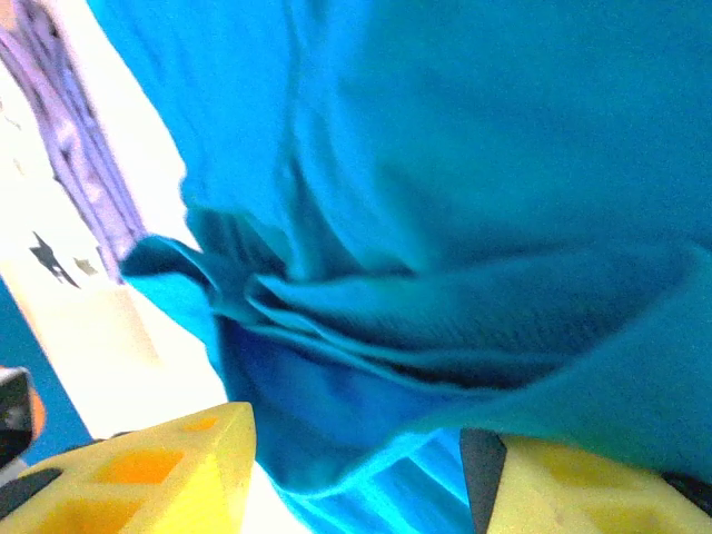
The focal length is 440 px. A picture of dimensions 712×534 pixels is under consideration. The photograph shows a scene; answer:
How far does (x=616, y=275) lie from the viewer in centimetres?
7.2

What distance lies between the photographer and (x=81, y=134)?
0.349m

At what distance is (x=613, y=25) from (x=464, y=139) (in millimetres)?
27

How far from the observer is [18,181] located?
325 millimetres

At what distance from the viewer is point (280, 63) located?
4.15 inches

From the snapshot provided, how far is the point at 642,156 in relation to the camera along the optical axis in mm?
68

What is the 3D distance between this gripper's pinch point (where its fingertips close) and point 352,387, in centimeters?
3.2

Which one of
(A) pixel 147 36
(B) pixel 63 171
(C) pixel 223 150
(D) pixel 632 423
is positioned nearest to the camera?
(D) pixel 632 423

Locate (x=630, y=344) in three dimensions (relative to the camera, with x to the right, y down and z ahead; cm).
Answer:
(4.2, 1.2, 6.5)

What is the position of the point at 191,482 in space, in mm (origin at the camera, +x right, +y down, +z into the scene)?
(-23, 30, 61)

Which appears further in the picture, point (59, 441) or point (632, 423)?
point (59, 441)

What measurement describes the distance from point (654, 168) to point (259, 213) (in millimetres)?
101

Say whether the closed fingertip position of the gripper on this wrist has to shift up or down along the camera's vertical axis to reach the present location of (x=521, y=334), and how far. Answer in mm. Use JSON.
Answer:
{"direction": "up", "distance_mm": 20}

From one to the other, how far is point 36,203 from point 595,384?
0.389m

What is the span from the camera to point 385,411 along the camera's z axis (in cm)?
11.5

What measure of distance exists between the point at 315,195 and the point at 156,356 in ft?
2.266

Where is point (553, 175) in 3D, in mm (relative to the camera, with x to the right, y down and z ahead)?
(34, -16, 75)

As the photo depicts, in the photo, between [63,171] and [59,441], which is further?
[59,441]

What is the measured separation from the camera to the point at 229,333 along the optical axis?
0.163 meters

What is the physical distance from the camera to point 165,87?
17.4 cm

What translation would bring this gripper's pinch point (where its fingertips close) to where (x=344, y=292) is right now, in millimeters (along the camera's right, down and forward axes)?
(-4, -27, 18)

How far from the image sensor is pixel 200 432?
0.076 meters

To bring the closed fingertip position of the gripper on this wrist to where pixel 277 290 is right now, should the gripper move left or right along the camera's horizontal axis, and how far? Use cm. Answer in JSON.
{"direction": "left", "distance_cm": 2.5}

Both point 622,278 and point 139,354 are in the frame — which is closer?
point 622,278

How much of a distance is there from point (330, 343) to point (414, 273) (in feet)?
0.133

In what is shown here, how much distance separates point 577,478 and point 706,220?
0.139 ft

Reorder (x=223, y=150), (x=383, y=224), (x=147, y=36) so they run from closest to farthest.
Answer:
(x=383, y=224)
(x=223, y=150)
(x=147, y=36)
